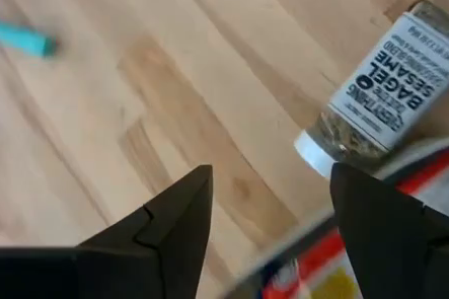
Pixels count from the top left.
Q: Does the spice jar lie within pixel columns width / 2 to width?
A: yes
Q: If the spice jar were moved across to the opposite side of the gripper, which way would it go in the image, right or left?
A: left
